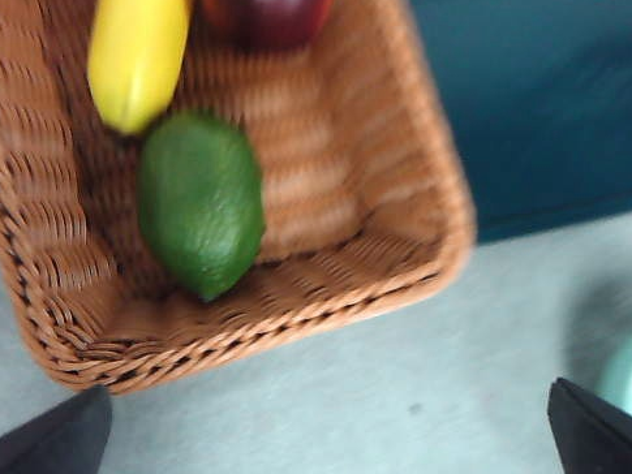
Input: What's the distance from my viewpoint to the basket seen at (415,202)? In cm, please. No need to be exact.
Output: 28 centimeters
Input: The avocado seen at (201,202) or the spot at pixel (557,296): which one is farther away from the camera?
Output: the spot at pixel (557,296)
Input: In this picture, how far from the camera is the spot at pixel (312,292)? In cm, please. No need to be exact.
Output: 27 centimeters
Input: depth of the spot at pixel (594,446)
In cm, please. No need to be exact.
Output: 10 centimeters
Input: dist the avocado seen at (201,202) to the spot at pixel (114,319)? In cm, please. No need to be exact.
Output: 7 centimeters
